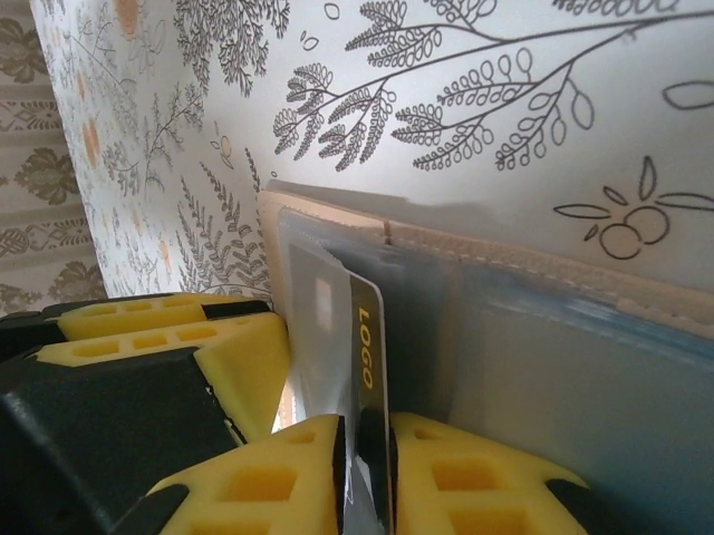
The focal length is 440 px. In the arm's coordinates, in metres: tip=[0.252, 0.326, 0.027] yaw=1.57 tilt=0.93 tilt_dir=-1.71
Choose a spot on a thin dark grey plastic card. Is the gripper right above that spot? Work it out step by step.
Thin dark grey plastic card: pixel (369, 344)
Going straight down, the gripper lands at: (365, 433)
Offset right in the picture: about 0.000 m
Offset up in the picture: about 0.021 m
Picture right, in the arm's axes = (cos(yaw), sin(yaw)) = (cos(1.57), sin(1.57)) = (0.001, 1.000)
Picture up, in the arm's axes = (-sin(yaw), cos(yaw)) = (-1.000, 0.001)
Move = offset right * picture right + offset up * picture up = 0.000 * (0.001, 1.000) + 0.021 * (-1.000, 0.001) = (-0.021, 0.000) m
Target = tip + move = (0.252, 0.326) + (-0.021, 0.000) = (0.231, 0.326) m
Length of the move = sqrt((-0.021)^2 + 0.000^2) = 0.021 m
Lined up (within 0.02 m)? 0.021 >= 0.02, so no
